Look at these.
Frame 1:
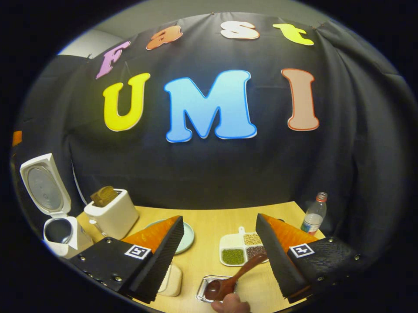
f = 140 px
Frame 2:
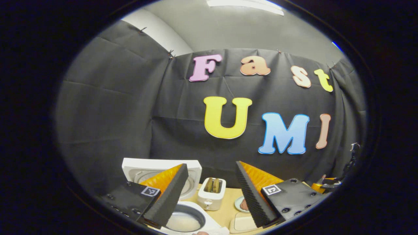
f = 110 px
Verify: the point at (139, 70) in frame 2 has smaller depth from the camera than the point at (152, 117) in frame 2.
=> yes
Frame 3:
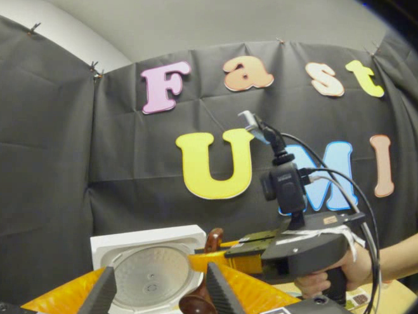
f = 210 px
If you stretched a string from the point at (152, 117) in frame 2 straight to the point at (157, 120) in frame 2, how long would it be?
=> 7.4 centimetres
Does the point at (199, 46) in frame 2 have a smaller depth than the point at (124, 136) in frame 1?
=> no
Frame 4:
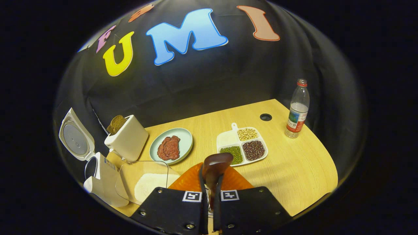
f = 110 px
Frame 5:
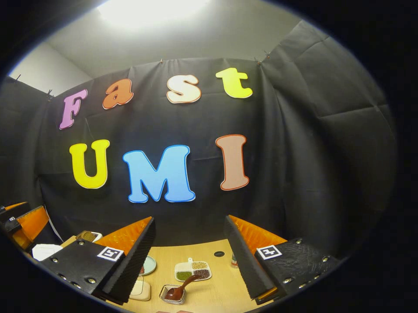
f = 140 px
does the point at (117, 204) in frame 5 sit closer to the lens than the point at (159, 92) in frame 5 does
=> yes
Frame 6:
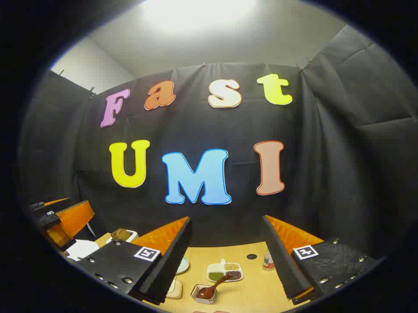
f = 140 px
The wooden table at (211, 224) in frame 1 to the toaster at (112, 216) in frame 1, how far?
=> 37.8 centimetres
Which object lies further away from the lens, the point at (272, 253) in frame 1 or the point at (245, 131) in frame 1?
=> the point at (245, 131) in frame 1
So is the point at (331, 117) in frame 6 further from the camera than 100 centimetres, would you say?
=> no
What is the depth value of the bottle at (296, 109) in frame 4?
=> 21.5 centimetres
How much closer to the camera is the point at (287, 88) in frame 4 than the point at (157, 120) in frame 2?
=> 46.0 centimetres
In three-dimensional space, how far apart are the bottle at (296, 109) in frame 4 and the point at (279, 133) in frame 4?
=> 13.2 centimetres
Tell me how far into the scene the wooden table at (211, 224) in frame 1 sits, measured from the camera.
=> 48.1 centimetres
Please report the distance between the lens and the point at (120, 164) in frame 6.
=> 73.0 centimetres
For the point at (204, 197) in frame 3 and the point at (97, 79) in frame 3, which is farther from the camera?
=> the point at (97, 79) in frame 3
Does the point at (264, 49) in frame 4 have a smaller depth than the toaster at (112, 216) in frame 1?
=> yes
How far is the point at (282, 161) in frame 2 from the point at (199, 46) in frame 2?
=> 278.8 centimetres
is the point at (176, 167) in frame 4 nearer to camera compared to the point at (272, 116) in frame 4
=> yes
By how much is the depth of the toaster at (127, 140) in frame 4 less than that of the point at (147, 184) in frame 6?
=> 36.1 centimetres
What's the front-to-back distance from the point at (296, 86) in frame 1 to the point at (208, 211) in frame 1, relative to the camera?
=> 16.6 centimetres
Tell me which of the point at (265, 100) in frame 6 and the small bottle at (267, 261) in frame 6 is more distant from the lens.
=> the point at (265, 100) in frame 6
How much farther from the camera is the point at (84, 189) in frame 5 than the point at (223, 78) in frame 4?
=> 13.1 centimetres
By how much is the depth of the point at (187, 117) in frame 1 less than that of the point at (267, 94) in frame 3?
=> 43.0 centimetres
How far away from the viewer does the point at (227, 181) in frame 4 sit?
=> 9.0 centimetres
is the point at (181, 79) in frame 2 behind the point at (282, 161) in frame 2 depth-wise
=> yes
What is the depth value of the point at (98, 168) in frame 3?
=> 93.7 centimetres
